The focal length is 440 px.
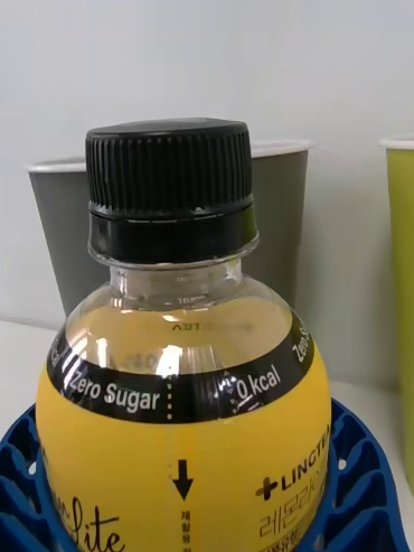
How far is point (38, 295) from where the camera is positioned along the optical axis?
1.853 feet

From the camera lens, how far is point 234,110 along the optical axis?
1.266ft

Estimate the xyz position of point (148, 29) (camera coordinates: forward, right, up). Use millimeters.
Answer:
(383, -54, 225)

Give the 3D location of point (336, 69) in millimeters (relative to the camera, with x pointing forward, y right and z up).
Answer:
(344, 104, 165)

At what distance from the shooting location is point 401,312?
269 mm

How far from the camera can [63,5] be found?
0.403 meters

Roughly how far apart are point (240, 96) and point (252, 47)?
4.1cm

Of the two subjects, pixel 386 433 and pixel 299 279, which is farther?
pixel 299 279

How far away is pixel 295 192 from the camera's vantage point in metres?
0.268

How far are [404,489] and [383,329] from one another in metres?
0.142

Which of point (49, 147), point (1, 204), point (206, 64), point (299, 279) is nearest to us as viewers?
point (206, 64)

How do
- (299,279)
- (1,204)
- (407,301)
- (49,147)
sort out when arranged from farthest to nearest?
(1,204) > (49,147) > (299,279) > (407,301)

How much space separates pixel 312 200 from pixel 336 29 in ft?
0.455

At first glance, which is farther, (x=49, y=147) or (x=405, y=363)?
(x=49, y=147)

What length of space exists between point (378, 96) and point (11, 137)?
389 mm

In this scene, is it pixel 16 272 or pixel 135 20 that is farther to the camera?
pixel 16 272

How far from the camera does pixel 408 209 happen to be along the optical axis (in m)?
0.231

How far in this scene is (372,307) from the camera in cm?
40.5

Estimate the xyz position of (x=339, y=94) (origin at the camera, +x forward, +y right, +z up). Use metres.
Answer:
(0.350, 0.107, 0.147)

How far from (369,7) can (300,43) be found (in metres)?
0.055

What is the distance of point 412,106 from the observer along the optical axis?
13.16 inches

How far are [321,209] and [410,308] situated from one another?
15.9cm

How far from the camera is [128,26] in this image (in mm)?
389
